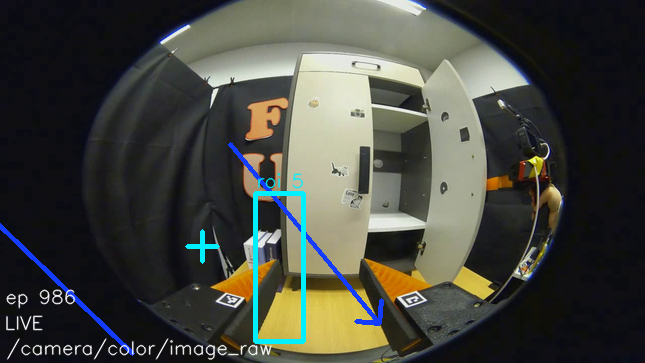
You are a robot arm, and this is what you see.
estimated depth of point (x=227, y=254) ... 93.2 centimetres.
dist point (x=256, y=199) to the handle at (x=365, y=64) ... 95.9 centimetres.
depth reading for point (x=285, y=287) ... 53.3 centimetres.
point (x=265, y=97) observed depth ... 83.8 centimetres.
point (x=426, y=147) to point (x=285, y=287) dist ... 84.6 centimetres.
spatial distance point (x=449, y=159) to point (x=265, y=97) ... 102.5 centimetres.
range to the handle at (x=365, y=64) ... 42.3 centimetres.
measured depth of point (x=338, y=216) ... 46.8 centimetres.
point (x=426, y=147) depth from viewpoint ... 50.1 centimetres.
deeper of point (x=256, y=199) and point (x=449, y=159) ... Point (x=256, y=199).
